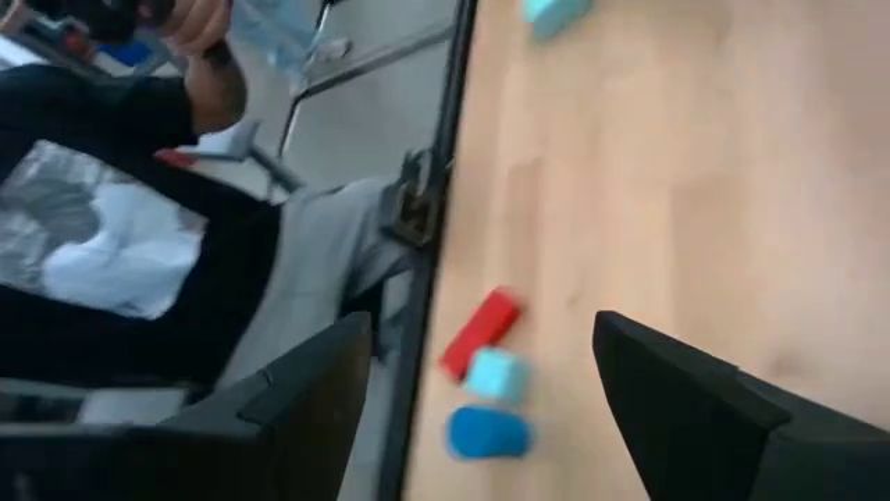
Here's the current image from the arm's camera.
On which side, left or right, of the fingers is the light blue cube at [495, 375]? right
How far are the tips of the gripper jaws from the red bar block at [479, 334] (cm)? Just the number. 22.7
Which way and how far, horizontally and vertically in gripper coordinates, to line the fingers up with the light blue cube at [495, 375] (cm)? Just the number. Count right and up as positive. (2.4, -13.0)
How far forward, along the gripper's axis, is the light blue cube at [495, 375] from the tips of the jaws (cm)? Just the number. 15.6
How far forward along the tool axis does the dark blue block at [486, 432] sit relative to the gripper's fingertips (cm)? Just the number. 10.8
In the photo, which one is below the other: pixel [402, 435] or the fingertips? pixel [402, 435]
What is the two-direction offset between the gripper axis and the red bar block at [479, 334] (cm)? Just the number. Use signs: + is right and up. (1.5, -12.1)
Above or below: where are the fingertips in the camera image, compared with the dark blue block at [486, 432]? above
